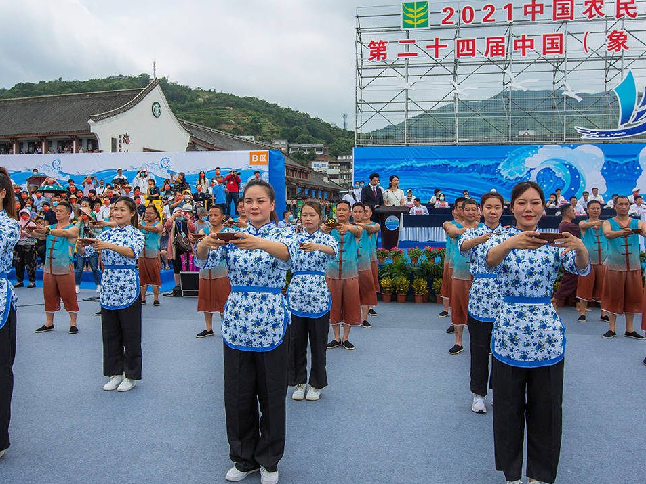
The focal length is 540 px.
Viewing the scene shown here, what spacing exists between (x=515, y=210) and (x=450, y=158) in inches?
618

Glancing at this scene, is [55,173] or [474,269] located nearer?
[474,269]

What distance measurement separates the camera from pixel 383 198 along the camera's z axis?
38.8ft

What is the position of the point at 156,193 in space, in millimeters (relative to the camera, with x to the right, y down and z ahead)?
(-4606, -1339, 15080)

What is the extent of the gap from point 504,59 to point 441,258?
1274 centimetres

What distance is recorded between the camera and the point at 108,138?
24.9 meters

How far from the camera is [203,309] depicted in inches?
271

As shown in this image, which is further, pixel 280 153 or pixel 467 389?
pixel 280 153

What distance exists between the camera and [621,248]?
21.9ft

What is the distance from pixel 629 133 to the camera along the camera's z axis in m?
17.8

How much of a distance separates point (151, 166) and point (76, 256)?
6.52 m

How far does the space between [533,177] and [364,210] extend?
1271cm

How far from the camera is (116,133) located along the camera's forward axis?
83.2 ft

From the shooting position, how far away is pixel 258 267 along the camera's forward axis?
117 inches

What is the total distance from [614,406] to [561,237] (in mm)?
2524

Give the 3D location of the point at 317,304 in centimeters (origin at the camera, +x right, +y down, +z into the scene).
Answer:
(-4, 53, 452)

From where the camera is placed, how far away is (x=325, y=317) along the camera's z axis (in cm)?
459

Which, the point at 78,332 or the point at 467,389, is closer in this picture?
the point at 467,389

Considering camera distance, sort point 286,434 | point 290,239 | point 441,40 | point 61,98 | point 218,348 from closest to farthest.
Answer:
point 290,239
point 286,434
point 218,348
point 441,40
point 61,98

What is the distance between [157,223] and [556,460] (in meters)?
5.99

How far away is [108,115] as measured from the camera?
2476cm

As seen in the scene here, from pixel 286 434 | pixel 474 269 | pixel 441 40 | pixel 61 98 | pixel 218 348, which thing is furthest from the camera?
pixel 61 98

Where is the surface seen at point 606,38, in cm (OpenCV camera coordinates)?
(965, -693, 1826)
